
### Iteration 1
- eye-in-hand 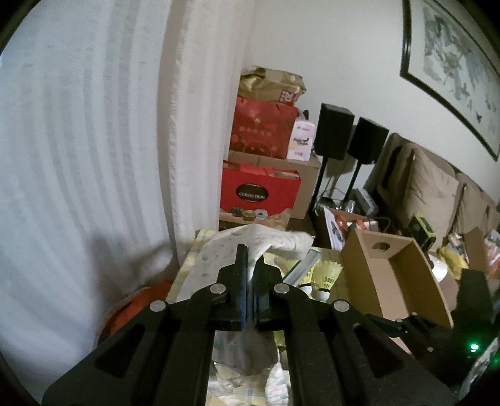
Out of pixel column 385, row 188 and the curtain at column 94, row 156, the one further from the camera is pixel column 385, row 188.

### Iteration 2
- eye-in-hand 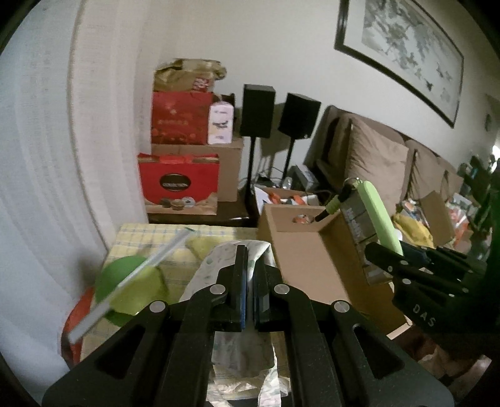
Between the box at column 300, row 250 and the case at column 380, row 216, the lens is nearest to the case.
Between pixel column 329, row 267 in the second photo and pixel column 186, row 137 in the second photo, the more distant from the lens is pixel column 186, row 137 in the second photo.

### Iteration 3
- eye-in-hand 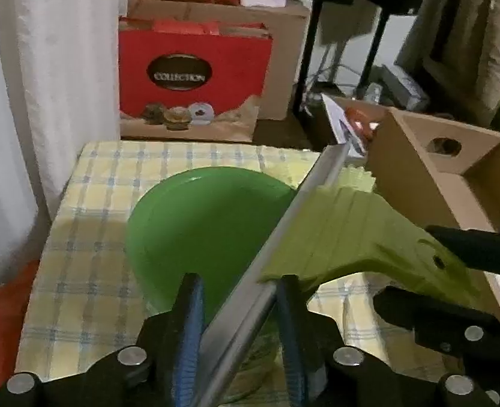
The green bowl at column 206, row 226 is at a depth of 7.3 inches.

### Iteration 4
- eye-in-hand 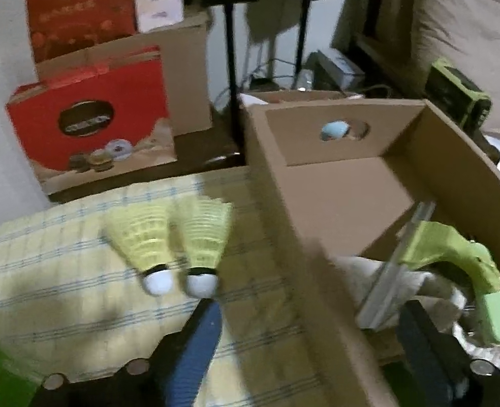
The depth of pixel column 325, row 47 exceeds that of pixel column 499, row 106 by 10.2 inches.
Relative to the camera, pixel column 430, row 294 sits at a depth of 8.2 inches.
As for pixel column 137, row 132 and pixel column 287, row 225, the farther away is pixel column 137, row 132.
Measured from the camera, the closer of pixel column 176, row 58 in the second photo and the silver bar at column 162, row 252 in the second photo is the silver bar at column 162, row 252 in the second photo.
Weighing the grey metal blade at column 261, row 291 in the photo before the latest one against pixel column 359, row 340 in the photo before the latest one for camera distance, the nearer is the grey metal blade at column 261, row 291 in the photo before the latest one.
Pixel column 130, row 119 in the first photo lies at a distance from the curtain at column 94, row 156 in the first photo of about 3.7 inches.
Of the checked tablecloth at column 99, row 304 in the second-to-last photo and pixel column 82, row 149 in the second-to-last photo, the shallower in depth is the checked tablecloth at column 99, row 304 in the second-to-last photo.
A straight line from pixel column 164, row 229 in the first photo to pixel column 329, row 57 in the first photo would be 43.0 inches long.
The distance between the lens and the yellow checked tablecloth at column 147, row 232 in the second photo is 17.5 inches.
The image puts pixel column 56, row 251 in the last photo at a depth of 12.0 inches.
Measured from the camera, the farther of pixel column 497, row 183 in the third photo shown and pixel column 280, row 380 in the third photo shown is pixel column 497, row 183 in the third photo shown.
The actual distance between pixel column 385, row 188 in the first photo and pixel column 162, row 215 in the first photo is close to 48.5 inches.
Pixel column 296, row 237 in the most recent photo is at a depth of 8.0 inches.
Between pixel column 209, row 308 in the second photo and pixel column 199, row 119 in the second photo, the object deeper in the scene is pixel column 199, row 119 in the second photo.
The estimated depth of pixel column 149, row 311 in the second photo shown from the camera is 2.4 inches.
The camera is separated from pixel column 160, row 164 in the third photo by 16.7 inches.
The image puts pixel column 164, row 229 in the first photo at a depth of 16.6 inches.
